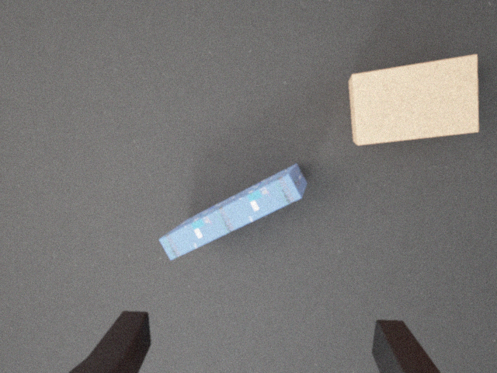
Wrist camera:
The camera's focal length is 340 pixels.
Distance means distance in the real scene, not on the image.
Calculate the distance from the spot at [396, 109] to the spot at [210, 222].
200 millimetres.

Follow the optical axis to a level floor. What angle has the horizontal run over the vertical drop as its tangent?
17 deg.

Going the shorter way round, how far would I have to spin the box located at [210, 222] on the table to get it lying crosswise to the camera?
29 deg.

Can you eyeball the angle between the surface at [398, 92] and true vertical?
90 deg.

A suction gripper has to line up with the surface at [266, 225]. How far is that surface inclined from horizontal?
0 deg.

